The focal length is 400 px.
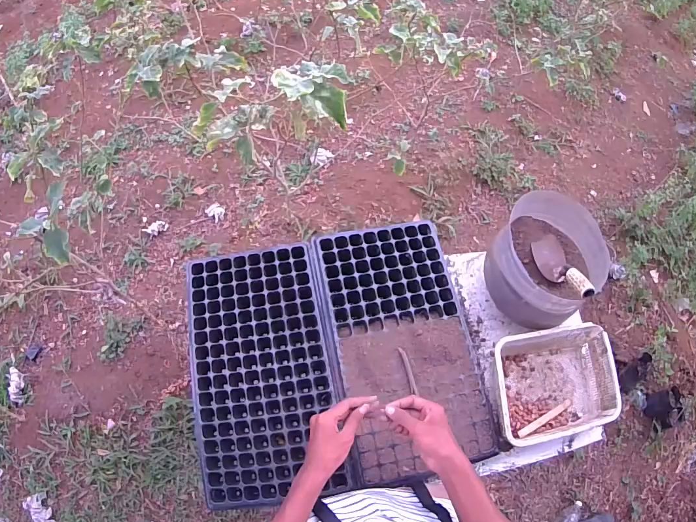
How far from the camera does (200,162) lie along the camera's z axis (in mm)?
1927

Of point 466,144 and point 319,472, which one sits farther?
point 466,144

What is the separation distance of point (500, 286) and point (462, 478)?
42.0cm

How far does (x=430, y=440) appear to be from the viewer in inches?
20.20

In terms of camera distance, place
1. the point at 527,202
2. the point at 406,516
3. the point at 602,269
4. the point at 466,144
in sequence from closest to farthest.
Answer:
the point at 406,516, the point at 602,269, the point at 527,202, the point at 466,144

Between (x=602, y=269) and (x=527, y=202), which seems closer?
(x=602, y=269)

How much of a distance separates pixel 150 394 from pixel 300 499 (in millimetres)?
1150

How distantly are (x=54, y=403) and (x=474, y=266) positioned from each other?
5.504 feet

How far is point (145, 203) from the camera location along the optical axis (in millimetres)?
1809

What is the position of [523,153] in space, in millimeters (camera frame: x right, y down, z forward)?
(967, -565, 1979)

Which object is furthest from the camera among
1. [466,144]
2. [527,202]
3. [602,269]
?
[466,144]

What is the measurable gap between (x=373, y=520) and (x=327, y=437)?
143 millimetres

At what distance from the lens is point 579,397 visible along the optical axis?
75.6 centimetres

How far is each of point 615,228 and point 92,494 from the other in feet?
8.992

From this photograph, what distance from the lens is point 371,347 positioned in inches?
29.82

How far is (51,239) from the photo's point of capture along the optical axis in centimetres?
51.9

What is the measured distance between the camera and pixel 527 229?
0.817m

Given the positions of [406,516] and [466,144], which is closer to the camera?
[406,516]

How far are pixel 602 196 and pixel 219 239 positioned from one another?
6.810ft

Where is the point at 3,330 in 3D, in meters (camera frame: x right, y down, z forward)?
(-1.781, 0.411, 1.504)

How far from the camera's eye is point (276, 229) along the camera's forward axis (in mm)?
1678

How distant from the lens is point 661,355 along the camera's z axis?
4.401 ft

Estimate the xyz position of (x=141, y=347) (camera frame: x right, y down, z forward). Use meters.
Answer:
(-0.804, 0.356, 1.412)
